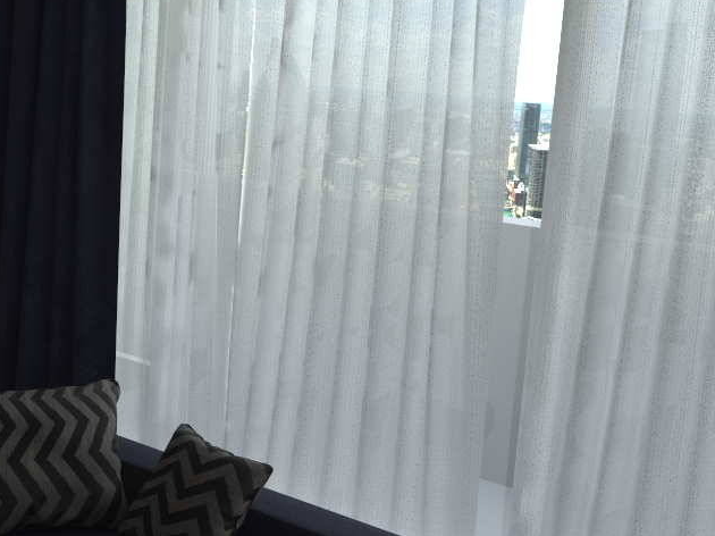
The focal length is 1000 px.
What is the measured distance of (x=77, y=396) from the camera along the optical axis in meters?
3.33

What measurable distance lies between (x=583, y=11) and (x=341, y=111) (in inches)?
37.2

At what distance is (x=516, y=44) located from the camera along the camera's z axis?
316 cm

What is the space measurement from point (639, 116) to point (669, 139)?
108 mm

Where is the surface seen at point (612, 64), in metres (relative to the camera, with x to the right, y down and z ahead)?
(0.76, -0.61, 2.97)

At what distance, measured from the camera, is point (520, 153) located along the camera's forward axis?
330cm

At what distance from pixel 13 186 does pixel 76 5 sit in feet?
2.82

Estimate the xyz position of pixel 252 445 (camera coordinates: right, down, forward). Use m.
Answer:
(-0.41, 0.68, 3.89)

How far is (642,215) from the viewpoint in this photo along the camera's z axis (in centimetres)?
292

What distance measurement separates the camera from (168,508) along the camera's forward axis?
120 inches

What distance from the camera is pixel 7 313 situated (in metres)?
4.54

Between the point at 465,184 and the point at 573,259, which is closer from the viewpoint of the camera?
the point at 573,259

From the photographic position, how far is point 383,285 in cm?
348

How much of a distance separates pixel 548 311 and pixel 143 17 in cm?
208

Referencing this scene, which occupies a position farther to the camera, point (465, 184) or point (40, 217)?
point (40, 217)

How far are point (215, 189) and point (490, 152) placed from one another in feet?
4.00

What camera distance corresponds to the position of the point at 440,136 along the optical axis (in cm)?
337

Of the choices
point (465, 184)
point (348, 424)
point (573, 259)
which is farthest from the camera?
point (348, 424)

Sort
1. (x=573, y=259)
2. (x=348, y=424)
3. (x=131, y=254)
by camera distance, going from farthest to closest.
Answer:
(x=131, y=254) > (x=348, y=424) > (x=573, y=259)

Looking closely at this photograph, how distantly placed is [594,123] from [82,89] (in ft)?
7.24

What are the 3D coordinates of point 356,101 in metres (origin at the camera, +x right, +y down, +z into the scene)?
(0.00, -0.59, 3.55)

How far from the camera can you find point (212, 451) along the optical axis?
10.3 ft

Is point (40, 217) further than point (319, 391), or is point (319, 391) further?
point (40, 217)
